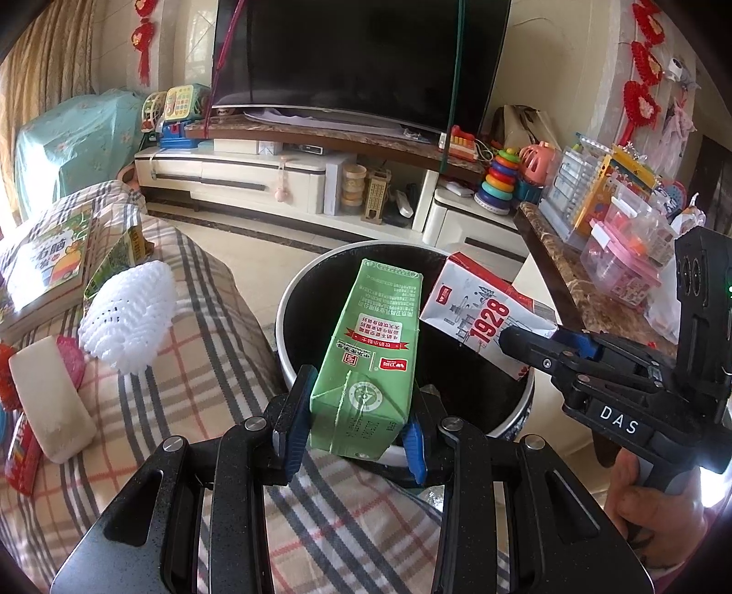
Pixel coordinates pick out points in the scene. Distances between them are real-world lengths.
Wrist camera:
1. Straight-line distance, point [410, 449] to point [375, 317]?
5.5 cm
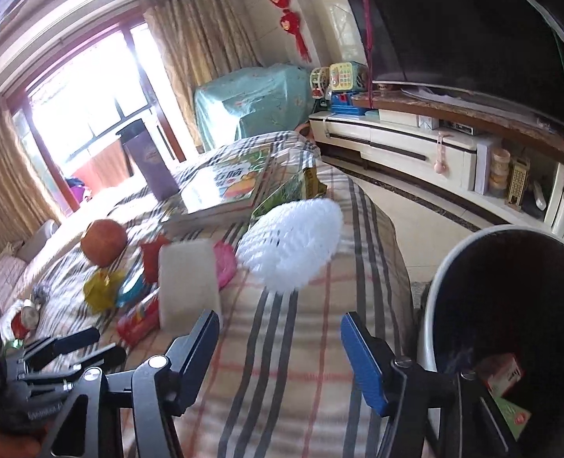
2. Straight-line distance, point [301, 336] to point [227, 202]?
20.5 cm
